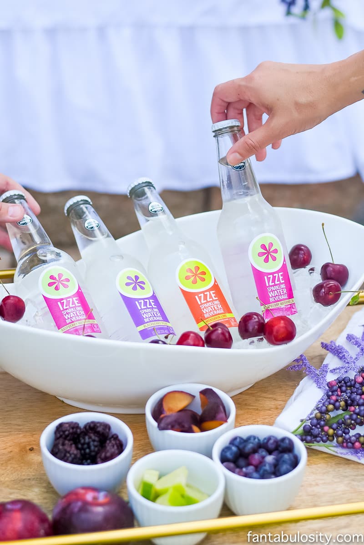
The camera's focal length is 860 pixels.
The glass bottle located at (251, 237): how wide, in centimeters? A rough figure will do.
about 6 cm
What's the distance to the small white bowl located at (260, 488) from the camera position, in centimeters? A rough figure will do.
about 63 cm
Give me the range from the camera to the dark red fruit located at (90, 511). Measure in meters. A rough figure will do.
about 0.61 m
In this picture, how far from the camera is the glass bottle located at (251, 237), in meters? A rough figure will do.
about 0.88 m
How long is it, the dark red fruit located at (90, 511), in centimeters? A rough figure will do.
about 6 cm
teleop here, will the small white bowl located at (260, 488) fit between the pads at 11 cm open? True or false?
true
